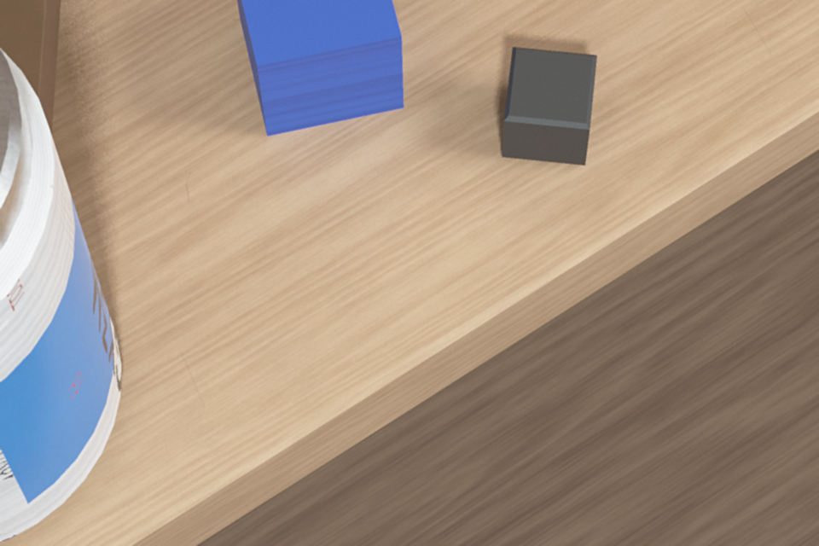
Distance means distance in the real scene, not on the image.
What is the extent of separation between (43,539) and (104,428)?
3.0cm

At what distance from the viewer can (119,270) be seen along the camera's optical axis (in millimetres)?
565

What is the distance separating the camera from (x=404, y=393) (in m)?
0.567

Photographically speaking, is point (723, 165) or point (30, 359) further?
point (723, 165)

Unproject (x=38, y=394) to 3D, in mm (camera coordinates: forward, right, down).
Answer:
(482, -78, 26)

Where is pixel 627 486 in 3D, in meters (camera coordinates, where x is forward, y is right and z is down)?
(1.493, 0.143, 0.140)

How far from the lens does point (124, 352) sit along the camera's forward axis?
0.556 m

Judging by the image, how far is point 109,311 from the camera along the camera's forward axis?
0.561 metres

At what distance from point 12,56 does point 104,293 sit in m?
0.064

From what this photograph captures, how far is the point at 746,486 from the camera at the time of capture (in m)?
1.492

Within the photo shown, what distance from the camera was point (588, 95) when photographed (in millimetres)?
560

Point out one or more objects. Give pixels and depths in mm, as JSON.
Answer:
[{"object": "block", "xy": [548, 106], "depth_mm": 559}]

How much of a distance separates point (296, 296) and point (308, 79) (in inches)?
2.10

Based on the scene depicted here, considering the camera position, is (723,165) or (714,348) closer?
(723,165)

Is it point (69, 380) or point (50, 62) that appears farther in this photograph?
point (50, 62)

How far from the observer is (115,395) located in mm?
539

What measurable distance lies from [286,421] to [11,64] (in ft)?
0.419

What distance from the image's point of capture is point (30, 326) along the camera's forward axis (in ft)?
1.504
